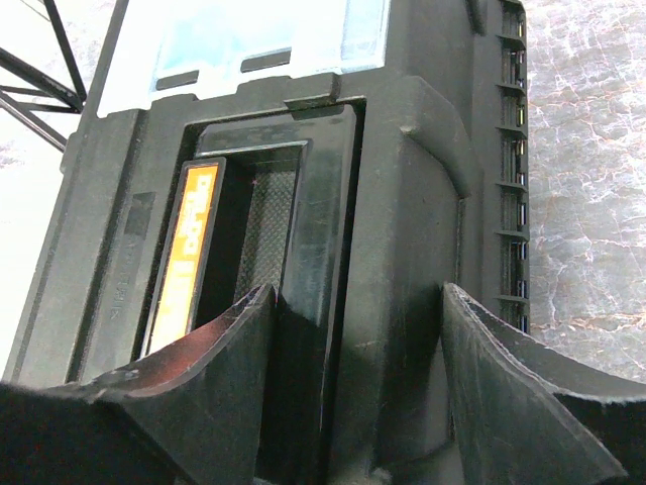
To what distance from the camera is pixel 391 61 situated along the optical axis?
14.8 cm

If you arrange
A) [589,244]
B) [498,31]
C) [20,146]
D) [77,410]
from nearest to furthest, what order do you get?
[77,410]
[498,31]
[589,244]
[20,146]

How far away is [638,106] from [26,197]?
26.16 inches

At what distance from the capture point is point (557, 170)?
0.979ft

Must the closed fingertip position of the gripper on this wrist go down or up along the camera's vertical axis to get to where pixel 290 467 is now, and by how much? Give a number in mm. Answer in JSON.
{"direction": "down", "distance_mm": 45}

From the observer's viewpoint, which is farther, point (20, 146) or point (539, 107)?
point (20, 146)

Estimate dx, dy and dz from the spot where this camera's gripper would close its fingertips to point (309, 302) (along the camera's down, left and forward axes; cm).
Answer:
(0.0, 1.6, -1.5)

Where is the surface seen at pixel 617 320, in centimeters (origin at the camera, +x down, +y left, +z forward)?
(4.9, -18.5, 25.8)

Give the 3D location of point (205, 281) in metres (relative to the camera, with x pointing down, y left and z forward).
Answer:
(0.013, 0.040, 0.153)

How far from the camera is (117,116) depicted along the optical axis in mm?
198

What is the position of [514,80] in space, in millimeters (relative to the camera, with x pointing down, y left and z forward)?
(-85, -100, 220)

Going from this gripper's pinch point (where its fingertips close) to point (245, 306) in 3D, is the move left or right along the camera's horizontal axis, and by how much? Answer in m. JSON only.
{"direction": "left", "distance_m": 0.033}

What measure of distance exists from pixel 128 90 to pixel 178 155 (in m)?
0.05

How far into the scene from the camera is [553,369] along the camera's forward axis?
2.91 inches

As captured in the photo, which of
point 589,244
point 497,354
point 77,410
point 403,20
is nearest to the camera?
point 77,410

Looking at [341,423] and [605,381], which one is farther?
[341,423]

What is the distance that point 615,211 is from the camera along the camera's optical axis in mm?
275

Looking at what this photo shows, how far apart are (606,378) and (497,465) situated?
2.7 cm

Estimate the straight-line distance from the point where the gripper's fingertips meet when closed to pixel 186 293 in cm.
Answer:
5.9

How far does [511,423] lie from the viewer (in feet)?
0.23

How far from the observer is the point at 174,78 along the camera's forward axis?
19.4 cm

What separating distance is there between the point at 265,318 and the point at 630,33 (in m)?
0.35

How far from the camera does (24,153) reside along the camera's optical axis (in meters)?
0.61

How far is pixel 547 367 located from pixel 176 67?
0.19 meters

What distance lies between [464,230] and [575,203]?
175 mm

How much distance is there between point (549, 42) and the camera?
1.070 ft

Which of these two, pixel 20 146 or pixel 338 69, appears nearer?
pixel 338 69
